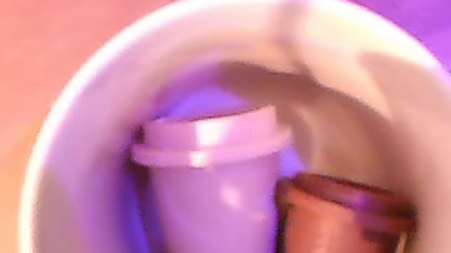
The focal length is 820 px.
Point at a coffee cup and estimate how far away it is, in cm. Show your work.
Location: (264, 212)
Endpoints: (146, 216), (273, 204)
Size in pixels = sqrt((273 - 146)^2 + (216 - 204)^2) = 128 px
Physical size ≈ 3.1 cm
Depth = focal length * physical size / size in pixels = 820 * 3.1 / 128 = 19.9 cm
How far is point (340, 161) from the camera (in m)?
0.210
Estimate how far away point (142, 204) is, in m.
0.194
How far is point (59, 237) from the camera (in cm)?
14.4
